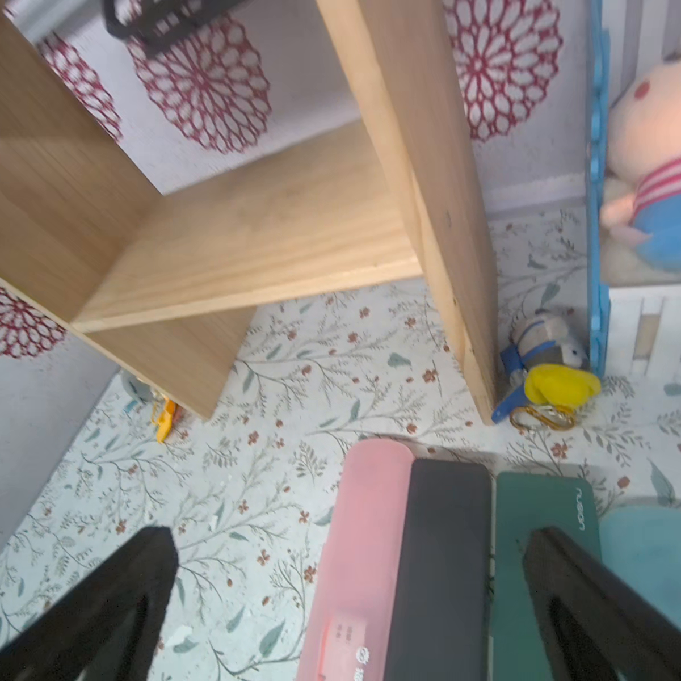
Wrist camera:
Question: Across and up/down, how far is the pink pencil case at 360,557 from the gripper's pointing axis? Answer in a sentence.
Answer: In the gripper frame, pointing the fingers straight at the pink pencil case at 360,557 calls for a shift of 0.8 centimeters right and 22.8 centimeters down.

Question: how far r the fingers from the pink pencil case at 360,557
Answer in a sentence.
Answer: The pink pencil case at 360,557 is located 27.7 centimeters from the end effector's fingertips.

